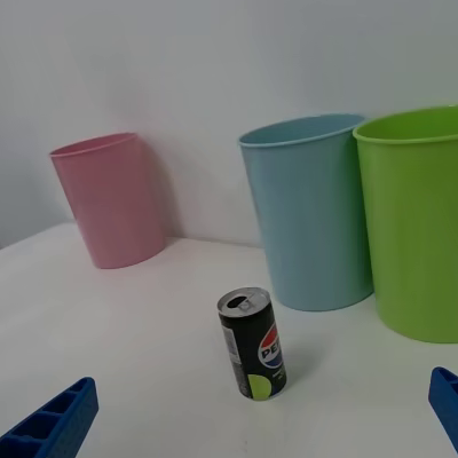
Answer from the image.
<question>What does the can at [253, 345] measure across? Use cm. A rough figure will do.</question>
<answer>About 5 centimetres.</answer>
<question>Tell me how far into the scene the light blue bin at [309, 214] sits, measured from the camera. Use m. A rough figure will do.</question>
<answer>About 0.52 metres.</answer>
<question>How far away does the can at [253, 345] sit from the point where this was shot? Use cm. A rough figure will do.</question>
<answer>About 43 centimetres.</answer>
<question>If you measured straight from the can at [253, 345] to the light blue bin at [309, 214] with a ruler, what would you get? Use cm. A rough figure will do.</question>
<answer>About 18 centimetres.</answer>
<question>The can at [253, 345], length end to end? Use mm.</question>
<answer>About 114 millimetres.</answer>
